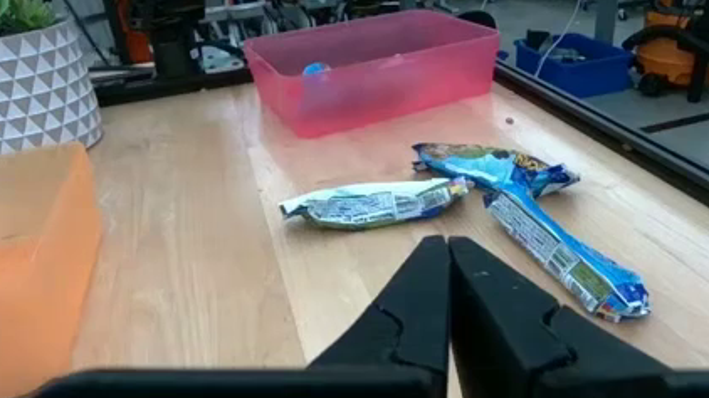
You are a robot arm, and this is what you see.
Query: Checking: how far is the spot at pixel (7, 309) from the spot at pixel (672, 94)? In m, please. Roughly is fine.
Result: distance from the spot at pixel (7, 309) to the spot at pixel (672, 94) is roughly 3.21 m
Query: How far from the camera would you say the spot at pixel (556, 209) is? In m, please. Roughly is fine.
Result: The image puts the spot at pixel (556, 209) at a depth of 0.40 m.
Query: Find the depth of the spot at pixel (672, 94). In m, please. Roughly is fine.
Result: Measured from the camera, the spot at pixel (672, 94) is 2.79 m away.
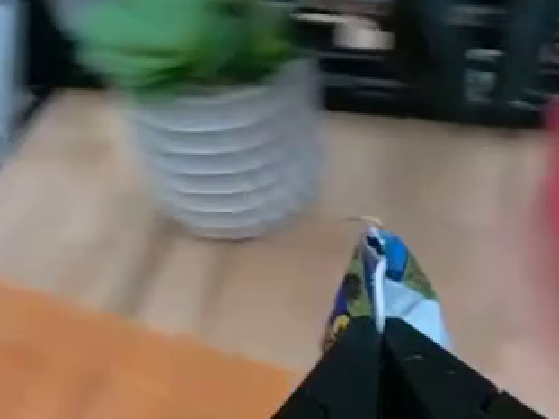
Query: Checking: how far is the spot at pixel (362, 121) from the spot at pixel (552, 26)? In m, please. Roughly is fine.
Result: distance from the spot at pixel (362, 121) to the spot at pixel (552, 26) is roughly 0.27 m
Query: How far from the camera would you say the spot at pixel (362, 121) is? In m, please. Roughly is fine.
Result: The image puts the spot at pixel (362, 121) at a depth of 0.53 m.
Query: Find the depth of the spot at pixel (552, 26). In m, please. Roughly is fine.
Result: Measured from the camera, the spot at pixel (552, 26) is 0.26 m away.
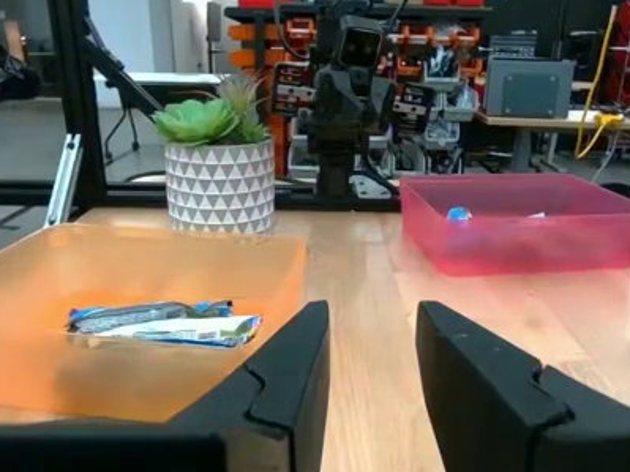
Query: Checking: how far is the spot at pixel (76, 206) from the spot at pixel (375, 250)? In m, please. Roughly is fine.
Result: distance from the spot at pixel (76, 206) to the spot at pixel (375, 250) is roughly 0.45 m
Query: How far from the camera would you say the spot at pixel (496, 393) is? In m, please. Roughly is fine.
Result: The image puts the spot at pixel (496, 393) at a depth of 0.07 m.
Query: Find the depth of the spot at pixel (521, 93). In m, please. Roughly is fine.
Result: Measured from the camera, the spot at pixel (521, 93) is 2.38 m away.
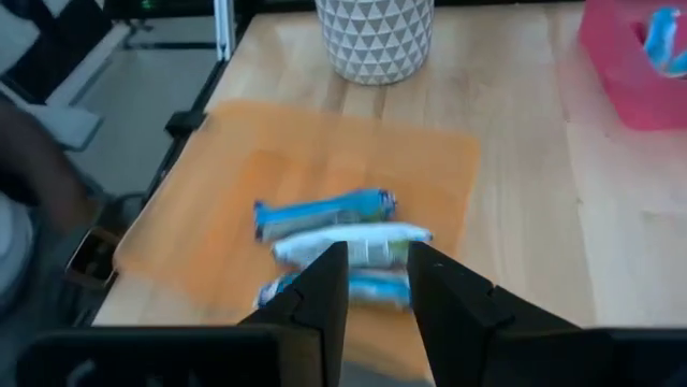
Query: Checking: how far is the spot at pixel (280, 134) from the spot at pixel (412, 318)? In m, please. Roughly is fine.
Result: distance from the spot at pixel (280, 134) to the spot at pixel (412, 318) is roughly 0.24 m
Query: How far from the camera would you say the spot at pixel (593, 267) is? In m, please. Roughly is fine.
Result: The image puts the spot at pixel (593, 267) at a depth of 0.28 m.
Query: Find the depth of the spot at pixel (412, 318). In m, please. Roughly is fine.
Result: Measured from the camera, the spot at pixel (412, 318) is 0.27 m away.
